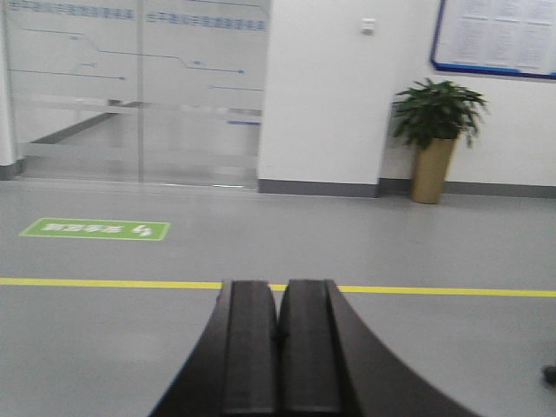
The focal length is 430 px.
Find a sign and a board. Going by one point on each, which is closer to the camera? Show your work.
Sign: pixel (96, 229), depth ~ 243.4 cm
Board: pixel (495, 38), depth ~ 333.2 cm
Depths: 243.4 < 333.2
Answer: sign
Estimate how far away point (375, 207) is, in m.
3.188
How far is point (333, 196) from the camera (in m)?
3.340
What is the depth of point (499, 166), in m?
3.636
